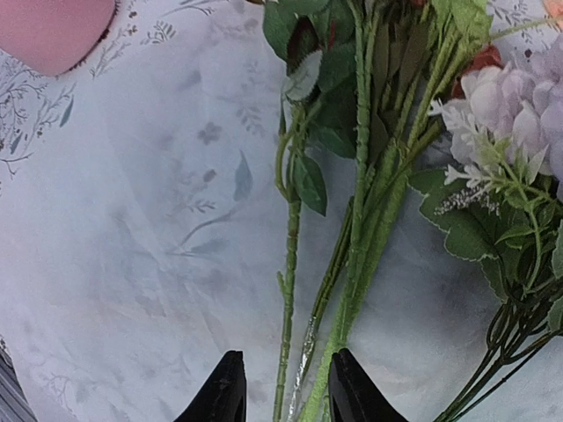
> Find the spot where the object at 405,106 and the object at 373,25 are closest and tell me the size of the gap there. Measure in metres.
0.015
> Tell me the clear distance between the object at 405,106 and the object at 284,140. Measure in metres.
0.052
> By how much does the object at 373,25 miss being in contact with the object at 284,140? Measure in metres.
0.045
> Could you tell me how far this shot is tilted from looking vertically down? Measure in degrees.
15
